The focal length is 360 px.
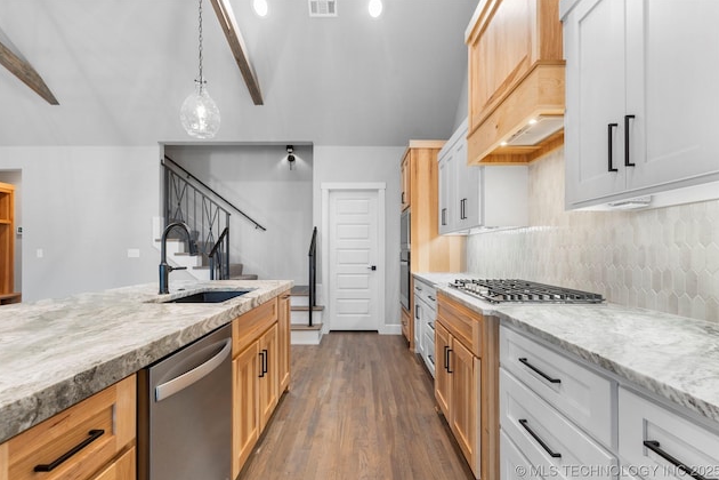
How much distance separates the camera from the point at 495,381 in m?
1.62

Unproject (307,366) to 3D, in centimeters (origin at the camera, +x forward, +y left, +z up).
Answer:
(365, 53, -128)

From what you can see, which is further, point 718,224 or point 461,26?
point 461,26

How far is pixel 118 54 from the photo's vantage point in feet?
14.4

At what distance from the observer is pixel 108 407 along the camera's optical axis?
2.85ft

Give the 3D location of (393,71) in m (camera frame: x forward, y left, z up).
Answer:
(4.52, -0.42, 2.12)

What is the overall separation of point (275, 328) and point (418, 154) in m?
2.70

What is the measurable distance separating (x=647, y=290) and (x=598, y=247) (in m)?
0.36

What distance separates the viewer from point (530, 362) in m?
1.31

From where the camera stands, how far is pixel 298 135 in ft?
16.9

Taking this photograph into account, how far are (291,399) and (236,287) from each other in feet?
3.52

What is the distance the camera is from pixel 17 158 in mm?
5250

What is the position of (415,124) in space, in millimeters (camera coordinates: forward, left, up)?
(5001, -785, 1612)

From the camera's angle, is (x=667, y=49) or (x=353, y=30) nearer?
(x=667, y=49)

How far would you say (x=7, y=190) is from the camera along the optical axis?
17.9 ft

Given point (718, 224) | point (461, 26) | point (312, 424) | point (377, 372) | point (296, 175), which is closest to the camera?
point (718, 224)

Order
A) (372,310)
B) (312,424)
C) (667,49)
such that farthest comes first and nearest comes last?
(372,310) > (312,424) > (667,49)

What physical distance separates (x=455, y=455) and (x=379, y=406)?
0.76 m

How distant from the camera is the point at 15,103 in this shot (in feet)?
15.8

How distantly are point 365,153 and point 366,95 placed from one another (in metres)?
0.82

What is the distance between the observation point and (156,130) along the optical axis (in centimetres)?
510

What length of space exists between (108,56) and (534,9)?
493 centimetres

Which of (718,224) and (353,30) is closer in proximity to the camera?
(718,224)
